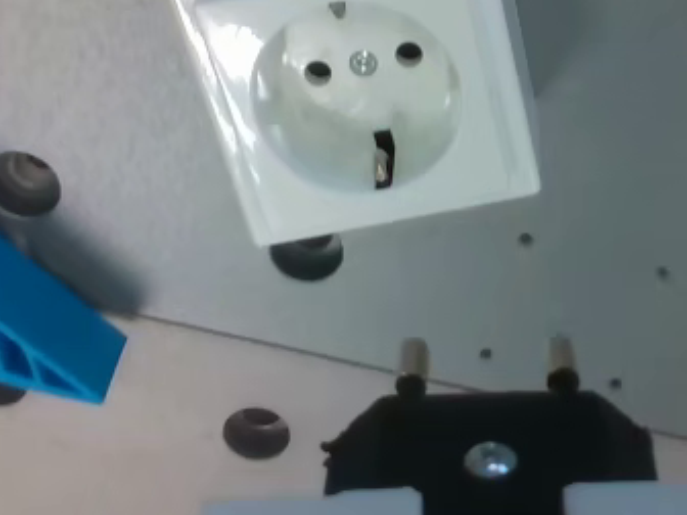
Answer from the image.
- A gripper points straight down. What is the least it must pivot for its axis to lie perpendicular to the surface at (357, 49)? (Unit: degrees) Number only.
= 16
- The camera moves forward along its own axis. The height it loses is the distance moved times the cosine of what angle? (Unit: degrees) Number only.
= 33
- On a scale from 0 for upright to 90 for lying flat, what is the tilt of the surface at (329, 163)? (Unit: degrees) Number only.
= 25
